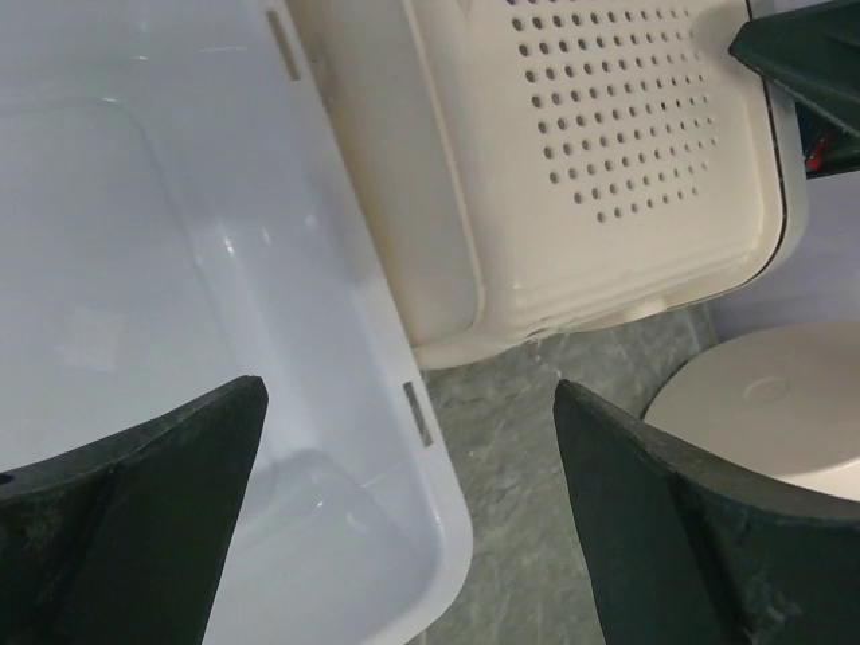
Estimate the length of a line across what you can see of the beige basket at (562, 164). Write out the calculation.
Actual span: about 21.2 cm
Edges: (357, 187), (762, 84)
Span in the image = sqrt((762 - 357)^2 + (187 - 84)^2) = 418 px
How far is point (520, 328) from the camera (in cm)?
22.2
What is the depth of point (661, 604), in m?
0.09
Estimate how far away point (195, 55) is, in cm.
36.7
